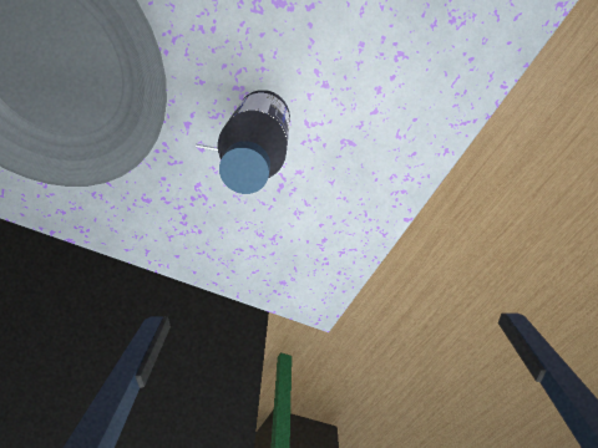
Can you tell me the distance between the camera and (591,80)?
110.3 centimetres

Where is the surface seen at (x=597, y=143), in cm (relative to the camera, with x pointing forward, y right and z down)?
(120.8, 104.9, -28.3)

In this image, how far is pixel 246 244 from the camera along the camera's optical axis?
0.403 m

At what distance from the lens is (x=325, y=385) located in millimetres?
1890

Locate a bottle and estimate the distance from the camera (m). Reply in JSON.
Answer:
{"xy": [254, 142], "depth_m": 0.222}

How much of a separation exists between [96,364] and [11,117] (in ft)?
1.410

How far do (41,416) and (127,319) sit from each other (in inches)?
7.97

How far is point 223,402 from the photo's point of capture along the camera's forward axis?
2.087 feet

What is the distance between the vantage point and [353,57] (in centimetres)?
30.4

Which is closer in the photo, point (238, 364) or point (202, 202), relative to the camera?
point (202, 202)

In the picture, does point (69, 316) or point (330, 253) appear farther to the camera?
point (69, 316)

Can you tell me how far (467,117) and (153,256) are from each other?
36.5cm

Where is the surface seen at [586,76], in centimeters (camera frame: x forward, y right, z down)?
(109.8, 91.6, -47.1)

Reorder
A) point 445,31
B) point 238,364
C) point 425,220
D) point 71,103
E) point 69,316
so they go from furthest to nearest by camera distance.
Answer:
point 425,220, point 238,364, point 69,316, point 71,103, point 445,31

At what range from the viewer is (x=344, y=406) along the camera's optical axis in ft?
6.519

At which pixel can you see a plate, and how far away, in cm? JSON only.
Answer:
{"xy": [42, 84], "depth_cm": 31.4}

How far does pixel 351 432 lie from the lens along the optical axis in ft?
6.958

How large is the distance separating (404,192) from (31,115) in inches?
14.25

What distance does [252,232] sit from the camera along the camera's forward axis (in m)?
0.394
